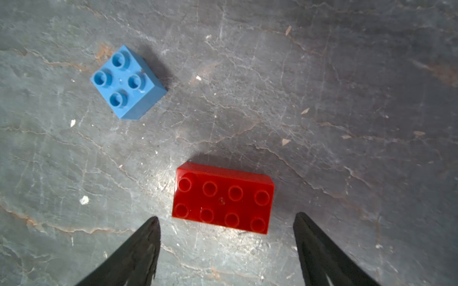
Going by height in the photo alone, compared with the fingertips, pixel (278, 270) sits lower.
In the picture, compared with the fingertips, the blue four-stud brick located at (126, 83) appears higher.
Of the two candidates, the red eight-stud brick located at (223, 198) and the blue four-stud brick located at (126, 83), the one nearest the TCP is the red eight-stud brick.
